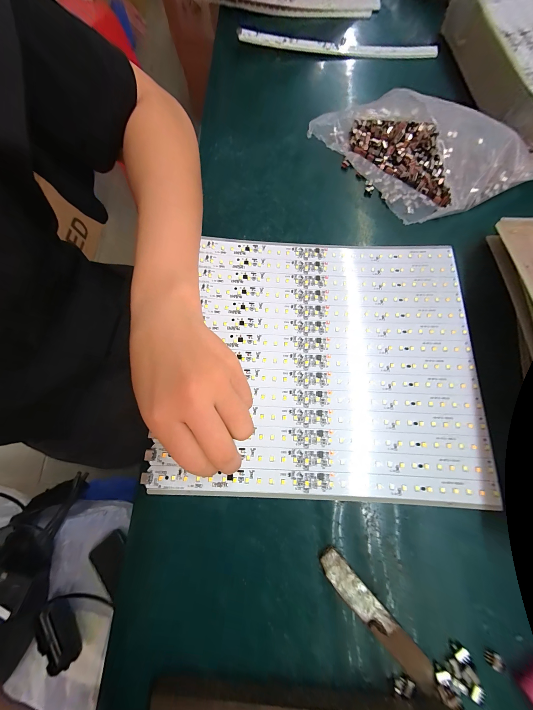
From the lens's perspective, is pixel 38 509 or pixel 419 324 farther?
pixel 38 509

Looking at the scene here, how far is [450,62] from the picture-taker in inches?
12.72

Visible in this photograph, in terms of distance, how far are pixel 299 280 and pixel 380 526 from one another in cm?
23.1

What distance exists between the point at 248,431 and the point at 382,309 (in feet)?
0.589

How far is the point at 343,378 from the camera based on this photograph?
0.218 metres

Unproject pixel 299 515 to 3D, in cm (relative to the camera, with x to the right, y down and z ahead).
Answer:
(2.7, 13.2, 19.2)

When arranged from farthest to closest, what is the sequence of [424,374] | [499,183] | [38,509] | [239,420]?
[38,509] > [499,183] > [424,374] > [239,420]

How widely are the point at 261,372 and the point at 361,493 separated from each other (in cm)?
13.1

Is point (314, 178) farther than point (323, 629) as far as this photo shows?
Yes

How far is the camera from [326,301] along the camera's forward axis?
23.9 cm

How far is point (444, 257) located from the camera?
0.811 ft

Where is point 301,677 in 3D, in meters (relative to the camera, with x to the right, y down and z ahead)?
(0.024, 0.226, 0.164)

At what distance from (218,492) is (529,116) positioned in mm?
480

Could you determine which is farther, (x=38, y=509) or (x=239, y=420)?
(x=38, y=509)

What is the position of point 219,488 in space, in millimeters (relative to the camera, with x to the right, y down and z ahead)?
(-38, 109, 191)

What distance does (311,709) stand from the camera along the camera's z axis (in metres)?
0.151

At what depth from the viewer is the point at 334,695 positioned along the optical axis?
158 mm

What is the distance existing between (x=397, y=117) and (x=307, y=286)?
9.46 inches

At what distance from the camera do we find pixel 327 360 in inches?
8.75

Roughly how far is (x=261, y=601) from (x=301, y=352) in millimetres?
199

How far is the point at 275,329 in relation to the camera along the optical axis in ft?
0.757

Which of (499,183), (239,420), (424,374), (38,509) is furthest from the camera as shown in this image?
(38,509)

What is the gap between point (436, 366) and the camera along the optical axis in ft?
0.715
